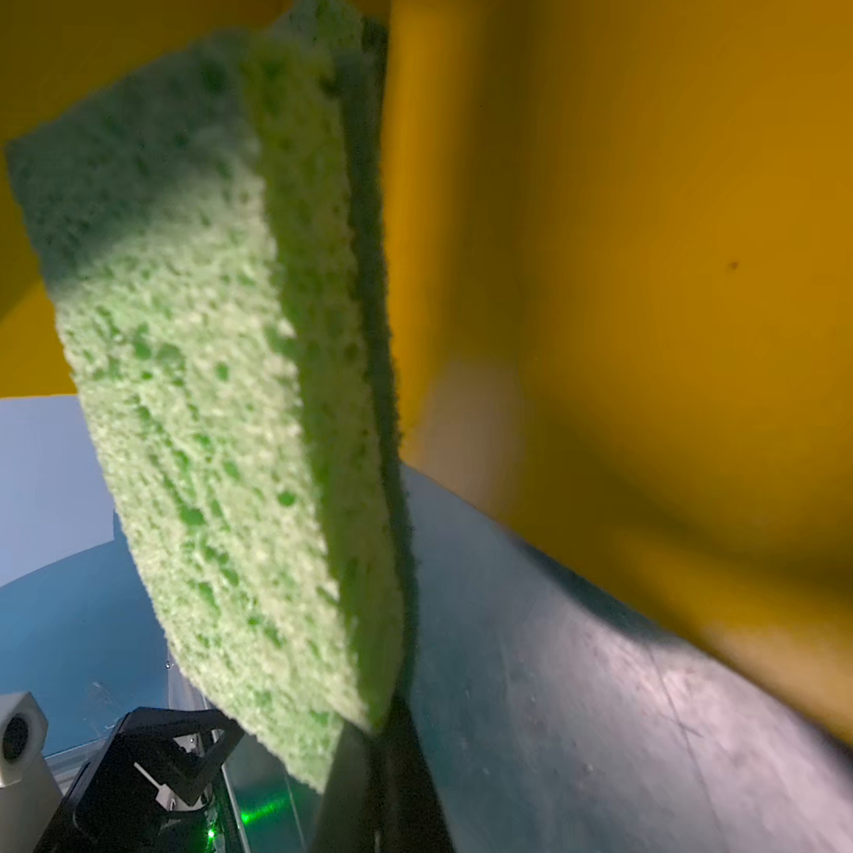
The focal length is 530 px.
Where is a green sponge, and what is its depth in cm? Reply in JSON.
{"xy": [193, 212], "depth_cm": 6.8}
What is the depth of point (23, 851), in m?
0.261
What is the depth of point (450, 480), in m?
0.144
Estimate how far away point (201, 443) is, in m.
0.085
